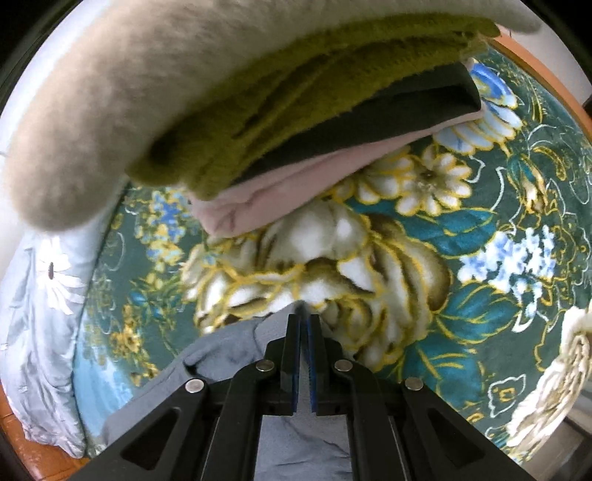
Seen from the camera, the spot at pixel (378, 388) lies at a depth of 2.6 inches.
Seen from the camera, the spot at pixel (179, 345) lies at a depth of 8.7 inches.
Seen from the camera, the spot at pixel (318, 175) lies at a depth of 6.8 inches.
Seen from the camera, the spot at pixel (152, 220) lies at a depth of 9.6 inches.
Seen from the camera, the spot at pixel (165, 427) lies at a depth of 1.9 inches.
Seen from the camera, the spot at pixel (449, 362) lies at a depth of 6.0 inches.
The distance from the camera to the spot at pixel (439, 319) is 6.2 inches.
